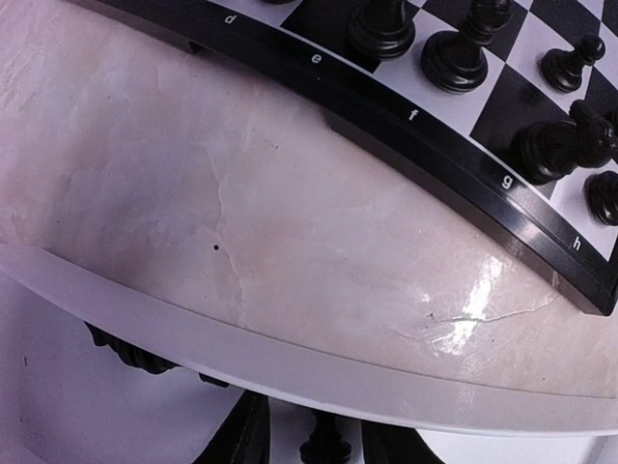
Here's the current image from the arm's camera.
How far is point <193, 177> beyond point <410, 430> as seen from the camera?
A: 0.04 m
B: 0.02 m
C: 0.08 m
A
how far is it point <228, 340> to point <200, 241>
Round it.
0.03 m
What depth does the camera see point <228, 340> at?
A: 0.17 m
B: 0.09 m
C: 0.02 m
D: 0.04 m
B
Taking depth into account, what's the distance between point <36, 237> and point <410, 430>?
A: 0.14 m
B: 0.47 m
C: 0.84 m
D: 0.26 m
A
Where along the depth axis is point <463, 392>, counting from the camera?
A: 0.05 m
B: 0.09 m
B
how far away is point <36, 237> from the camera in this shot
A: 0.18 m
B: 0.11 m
B
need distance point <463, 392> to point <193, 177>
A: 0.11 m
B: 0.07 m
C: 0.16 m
A
